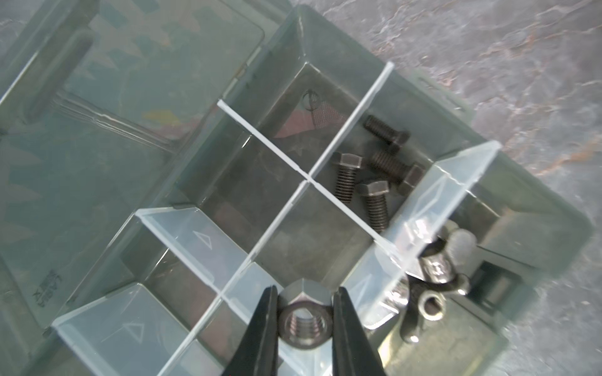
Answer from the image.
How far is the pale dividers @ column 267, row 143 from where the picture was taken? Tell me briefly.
The depth is 11.2 cm.
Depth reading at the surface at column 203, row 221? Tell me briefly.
Maybe 15.7 cm.
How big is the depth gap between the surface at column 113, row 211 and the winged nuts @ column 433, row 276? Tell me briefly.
It's 3.8 cm deeper.
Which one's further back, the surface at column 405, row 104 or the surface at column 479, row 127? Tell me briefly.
the surface at column 479, row 127
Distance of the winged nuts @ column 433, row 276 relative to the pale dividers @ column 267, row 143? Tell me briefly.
Close to 13.4 cm.
